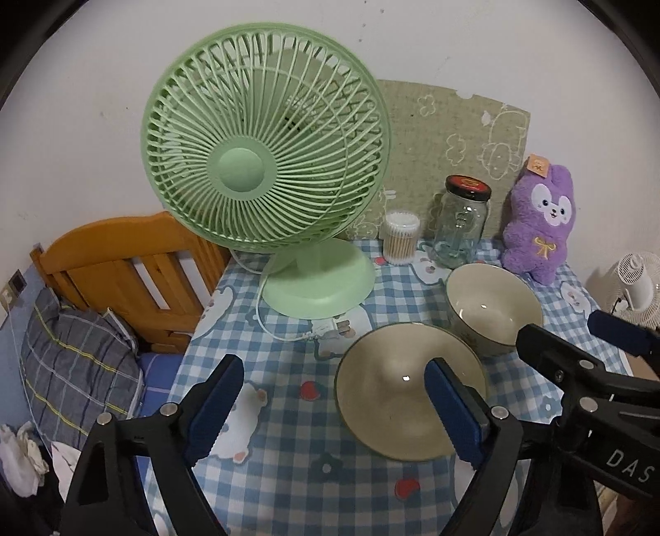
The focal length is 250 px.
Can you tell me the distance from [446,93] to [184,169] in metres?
0.36

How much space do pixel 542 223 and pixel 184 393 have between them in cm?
56.7

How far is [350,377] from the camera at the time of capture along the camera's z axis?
0.20 metres

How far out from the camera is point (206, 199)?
0.17m

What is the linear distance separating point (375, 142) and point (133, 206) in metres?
0.50

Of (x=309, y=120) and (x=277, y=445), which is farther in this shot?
(x=277, y=445)

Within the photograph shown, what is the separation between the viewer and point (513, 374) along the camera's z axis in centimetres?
23.6

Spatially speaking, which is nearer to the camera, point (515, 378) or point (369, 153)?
point (369, 153)

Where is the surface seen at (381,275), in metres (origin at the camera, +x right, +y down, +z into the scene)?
(0.073, -0.020, 0.378)

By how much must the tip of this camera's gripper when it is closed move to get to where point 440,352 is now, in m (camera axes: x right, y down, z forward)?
(0.098, 0.024, 0.081)

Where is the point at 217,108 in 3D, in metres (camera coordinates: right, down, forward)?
(-0.077, -0.119, 0.124)

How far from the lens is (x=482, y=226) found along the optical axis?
1.062ft

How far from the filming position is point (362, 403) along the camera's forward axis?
7.47 inches

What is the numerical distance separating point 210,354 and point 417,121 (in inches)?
17.20

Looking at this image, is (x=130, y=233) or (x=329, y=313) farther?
(x=130, y=233)

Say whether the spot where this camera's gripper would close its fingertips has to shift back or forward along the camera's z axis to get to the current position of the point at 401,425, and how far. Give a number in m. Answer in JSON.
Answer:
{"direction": "forward", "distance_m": 0.053}

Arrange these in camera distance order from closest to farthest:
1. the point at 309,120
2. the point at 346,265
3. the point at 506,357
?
the point at 309,120 → the point at 506,357 → the point at 346,265

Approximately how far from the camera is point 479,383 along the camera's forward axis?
0.572 feet

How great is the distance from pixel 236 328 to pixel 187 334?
46.8cm

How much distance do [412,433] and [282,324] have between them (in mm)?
209

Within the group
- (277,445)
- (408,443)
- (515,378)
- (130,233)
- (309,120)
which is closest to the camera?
(309,120)

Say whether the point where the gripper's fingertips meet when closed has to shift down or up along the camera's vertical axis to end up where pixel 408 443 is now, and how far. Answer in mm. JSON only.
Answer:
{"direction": "down", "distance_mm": 80}

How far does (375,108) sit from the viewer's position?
14.5cm

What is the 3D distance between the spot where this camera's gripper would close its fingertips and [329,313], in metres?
0.19

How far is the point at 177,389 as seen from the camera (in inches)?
9.72

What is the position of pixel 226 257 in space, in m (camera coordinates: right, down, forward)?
(-0.203, -0.058, 0.451)

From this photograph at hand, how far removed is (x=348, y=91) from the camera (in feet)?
0.43
